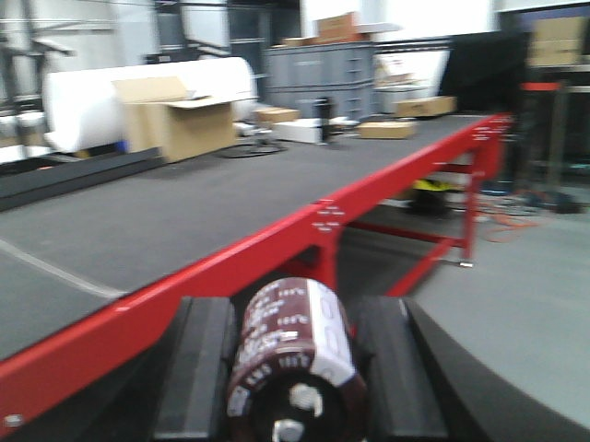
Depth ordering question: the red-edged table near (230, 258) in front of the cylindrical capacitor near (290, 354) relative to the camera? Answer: no
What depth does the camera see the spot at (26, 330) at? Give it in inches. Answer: 24.7 inches
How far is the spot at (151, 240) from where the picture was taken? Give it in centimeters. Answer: 90.8 centimeters
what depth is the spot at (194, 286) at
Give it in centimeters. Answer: 81.7 centimeters
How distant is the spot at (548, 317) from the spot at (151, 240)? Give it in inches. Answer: 97.1 inches
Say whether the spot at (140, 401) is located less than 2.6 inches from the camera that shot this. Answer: no
